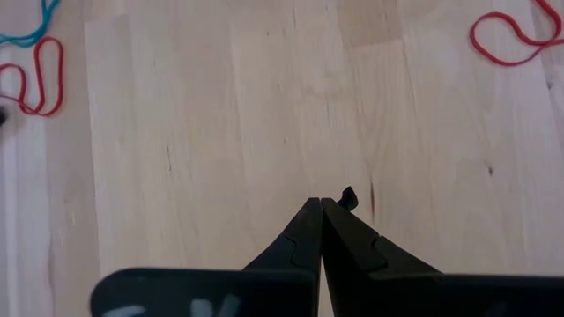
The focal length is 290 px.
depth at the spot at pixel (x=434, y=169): 0.22 meters
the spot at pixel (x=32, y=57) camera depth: 0.27 meters
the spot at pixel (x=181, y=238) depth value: 0.24 meters
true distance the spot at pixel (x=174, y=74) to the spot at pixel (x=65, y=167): 0.13 meters
